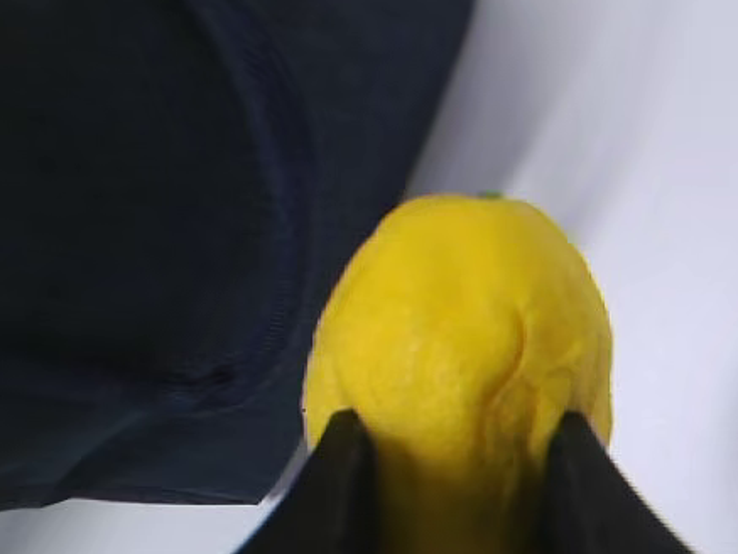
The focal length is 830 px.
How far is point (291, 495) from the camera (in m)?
0.09
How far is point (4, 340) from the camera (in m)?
0.20
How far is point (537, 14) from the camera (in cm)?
31.1
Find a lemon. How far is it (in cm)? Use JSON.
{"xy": [461, 336], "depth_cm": 10.4}
